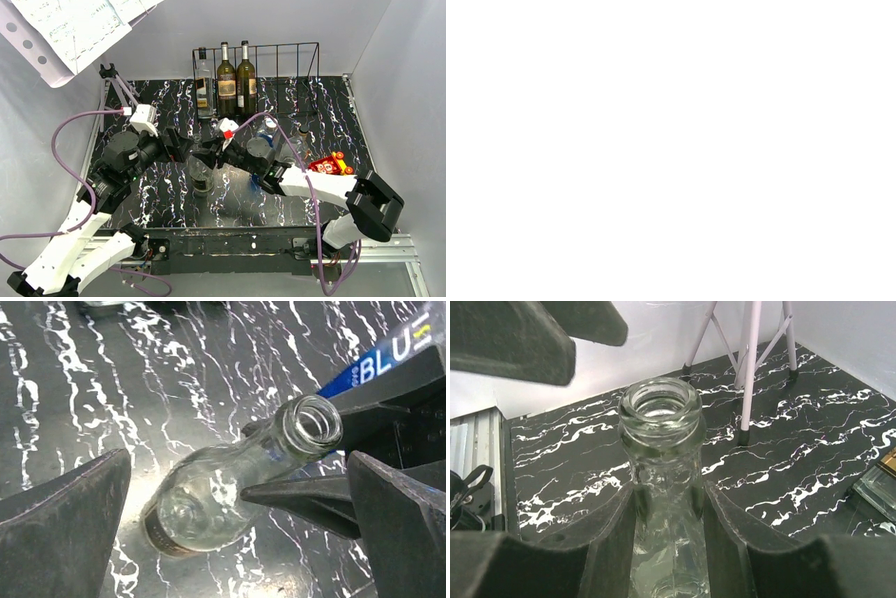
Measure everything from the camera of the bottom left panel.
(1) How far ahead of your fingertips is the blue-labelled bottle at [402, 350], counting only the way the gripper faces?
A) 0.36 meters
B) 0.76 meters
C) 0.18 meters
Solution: C
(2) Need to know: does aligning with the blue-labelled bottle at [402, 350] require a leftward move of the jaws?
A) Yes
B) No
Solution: B
